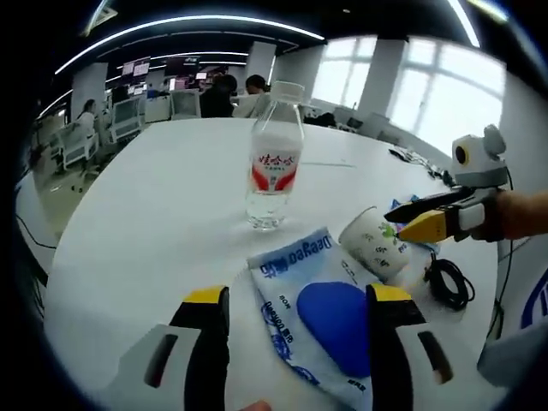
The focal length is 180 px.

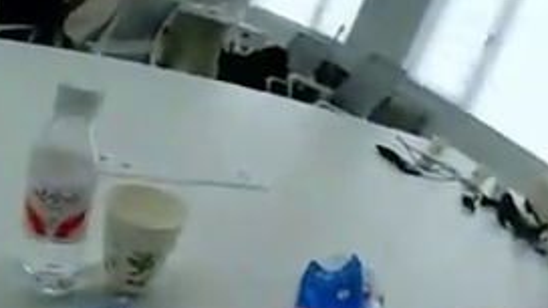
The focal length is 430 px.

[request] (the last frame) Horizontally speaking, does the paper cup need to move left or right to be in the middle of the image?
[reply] Right.
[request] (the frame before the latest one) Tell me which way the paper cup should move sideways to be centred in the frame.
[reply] Left.
